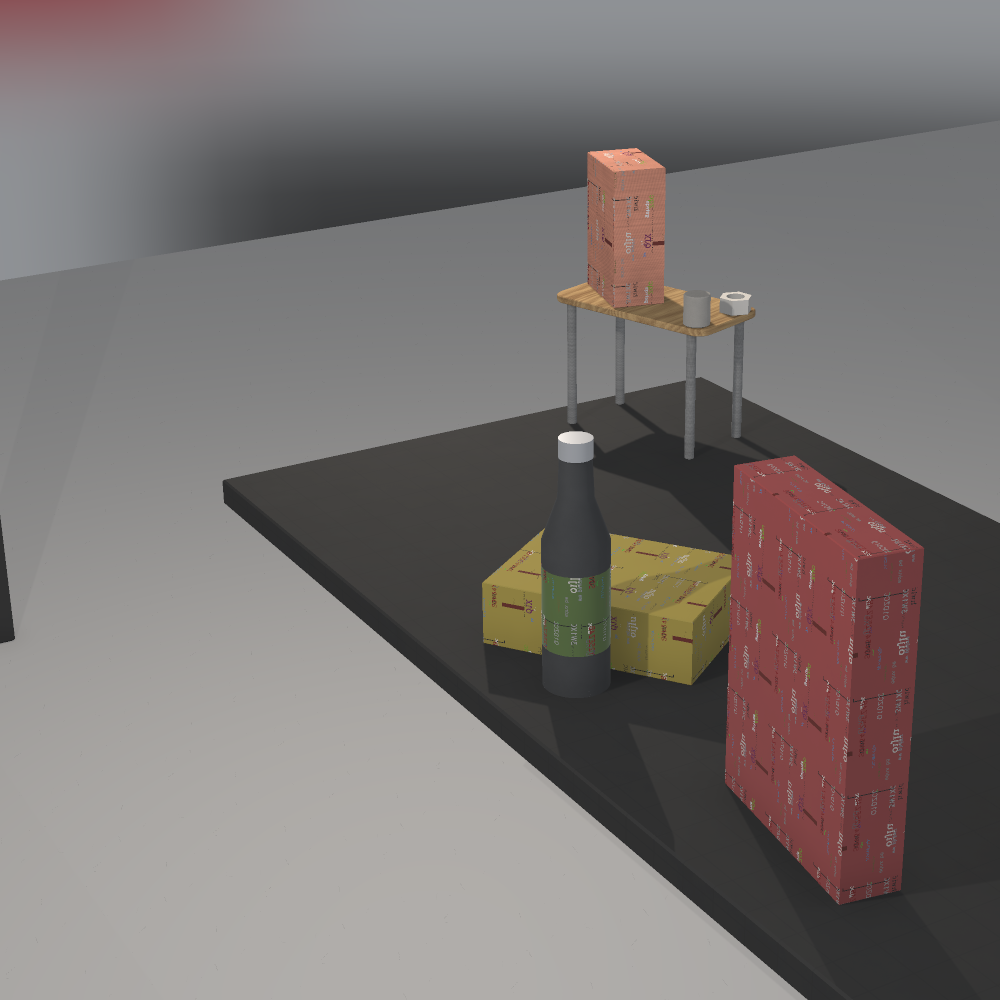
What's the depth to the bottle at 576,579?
1.75 meters
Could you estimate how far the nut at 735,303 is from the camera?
2.27 meters
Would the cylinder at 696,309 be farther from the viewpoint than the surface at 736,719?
Yes
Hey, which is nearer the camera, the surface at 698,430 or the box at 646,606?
The box at 646,606
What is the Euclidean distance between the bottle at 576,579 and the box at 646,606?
0.10 meters
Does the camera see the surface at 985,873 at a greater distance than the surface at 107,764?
No
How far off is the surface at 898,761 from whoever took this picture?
1.46 meters
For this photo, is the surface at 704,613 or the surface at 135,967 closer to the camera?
The surface at 704,613
